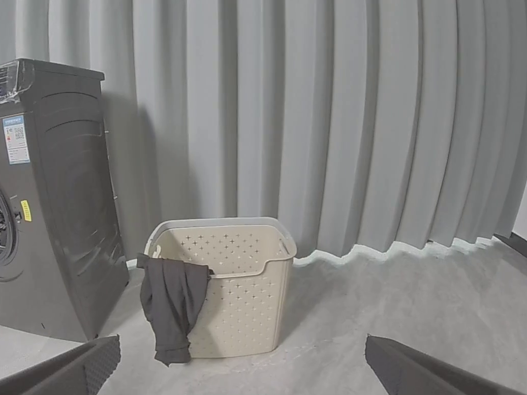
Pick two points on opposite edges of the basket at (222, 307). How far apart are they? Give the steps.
True size ≈ 41.9 cm
Edge pixels: (219, 219), (224, 356)
Size in the image = √((224 - 219)² + (356 - 219)²) = 137 px
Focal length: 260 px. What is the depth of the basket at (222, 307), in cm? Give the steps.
Depth = focal length · true size / size in the image = 260 · 41.9 / 137 = 79.5 cm
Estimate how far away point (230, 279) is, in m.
0.62
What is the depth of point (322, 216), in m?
1.19
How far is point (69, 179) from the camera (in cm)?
65.9
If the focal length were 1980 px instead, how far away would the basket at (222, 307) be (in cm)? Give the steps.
Depth = focal length · true size / size in the image = 1980 · 41.9 / 137 = 605.6 cm
